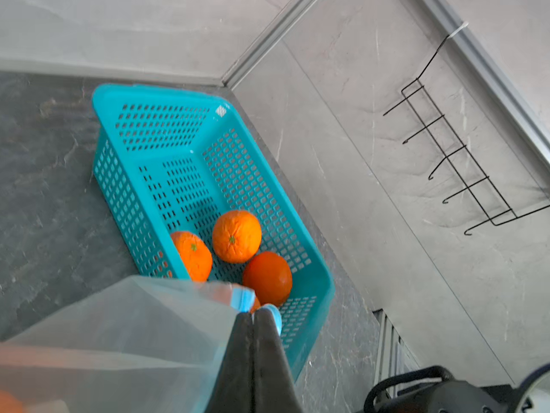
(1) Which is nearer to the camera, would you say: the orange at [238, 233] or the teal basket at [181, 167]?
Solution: the orange
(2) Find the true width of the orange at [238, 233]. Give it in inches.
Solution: roughly 2.8 in
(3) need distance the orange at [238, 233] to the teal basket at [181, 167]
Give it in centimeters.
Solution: roughly 15.8 cm
